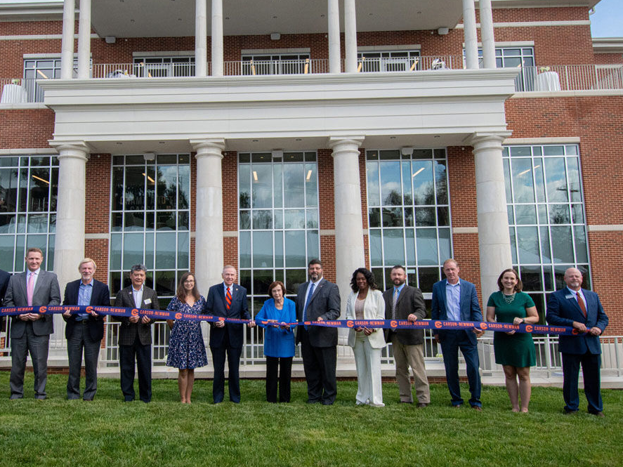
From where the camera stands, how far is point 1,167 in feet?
53.7

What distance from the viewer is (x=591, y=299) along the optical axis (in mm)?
7827

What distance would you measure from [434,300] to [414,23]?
13854 mm

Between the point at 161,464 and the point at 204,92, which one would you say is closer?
the point at 161,464

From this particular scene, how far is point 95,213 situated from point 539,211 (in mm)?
13717

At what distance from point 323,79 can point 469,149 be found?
523 cm

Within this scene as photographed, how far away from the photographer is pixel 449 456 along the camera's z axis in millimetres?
5281

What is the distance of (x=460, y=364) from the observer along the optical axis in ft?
43.3

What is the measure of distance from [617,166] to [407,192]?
248 inches

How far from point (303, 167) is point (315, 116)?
2420 millimetres

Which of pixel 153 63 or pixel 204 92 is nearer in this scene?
pixel 204 92

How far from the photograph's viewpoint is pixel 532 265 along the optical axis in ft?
57.2

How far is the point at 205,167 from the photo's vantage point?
15.1m

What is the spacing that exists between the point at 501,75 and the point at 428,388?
10496 mm

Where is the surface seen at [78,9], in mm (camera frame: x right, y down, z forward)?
(-7670, -7374, 17486)

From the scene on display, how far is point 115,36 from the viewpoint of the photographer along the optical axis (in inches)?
756

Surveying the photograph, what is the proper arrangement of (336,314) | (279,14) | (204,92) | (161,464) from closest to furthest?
(161,464), (336,314), (204,92), (279,14)

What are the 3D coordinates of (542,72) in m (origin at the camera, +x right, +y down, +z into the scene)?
(7.53, -5.28, 18.60)

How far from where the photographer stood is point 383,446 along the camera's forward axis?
18.2 feet

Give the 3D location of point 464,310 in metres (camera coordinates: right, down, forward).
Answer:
(2.18, 1.10, 8.15)

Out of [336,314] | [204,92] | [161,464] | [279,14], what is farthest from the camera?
[279,14]

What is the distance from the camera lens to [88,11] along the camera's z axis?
1570cm
